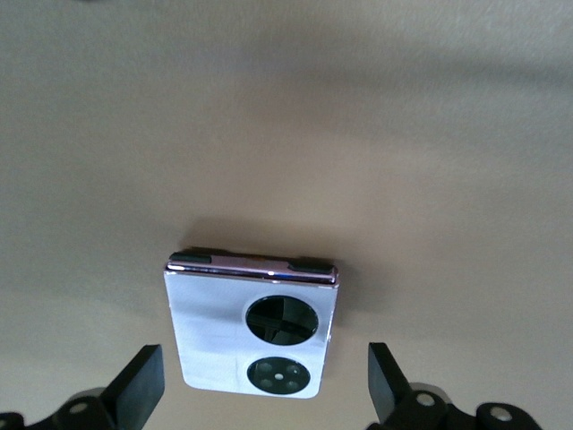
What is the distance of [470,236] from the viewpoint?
0.461 feet

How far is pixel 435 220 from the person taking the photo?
138mm

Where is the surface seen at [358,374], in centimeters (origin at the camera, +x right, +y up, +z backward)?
(3.9, -8.8, -19.5)

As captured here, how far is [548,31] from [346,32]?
58 mm

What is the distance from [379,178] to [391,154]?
0.033 ft

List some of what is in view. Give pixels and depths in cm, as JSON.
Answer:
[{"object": "lilac flip", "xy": [250, 326], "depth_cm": 15.8}]

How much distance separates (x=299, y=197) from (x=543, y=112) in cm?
8.7

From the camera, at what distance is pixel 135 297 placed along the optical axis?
0.568ft

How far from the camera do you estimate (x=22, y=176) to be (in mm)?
139

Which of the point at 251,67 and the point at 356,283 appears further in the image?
the point at 356,283

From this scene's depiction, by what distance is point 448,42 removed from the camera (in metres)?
0.104

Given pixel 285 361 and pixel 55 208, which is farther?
pixel 285 361

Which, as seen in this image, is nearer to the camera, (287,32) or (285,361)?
(287,32)

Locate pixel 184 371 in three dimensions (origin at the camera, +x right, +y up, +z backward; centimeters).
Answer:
(-5.5, -8.0, -18.1)

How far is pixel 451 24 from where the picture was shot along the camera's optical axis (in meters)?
0.101

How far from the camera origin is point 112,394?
114 millimetres

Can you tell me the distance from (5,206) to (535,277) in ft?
0.755

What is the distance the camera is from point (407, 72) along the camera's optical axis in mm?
109
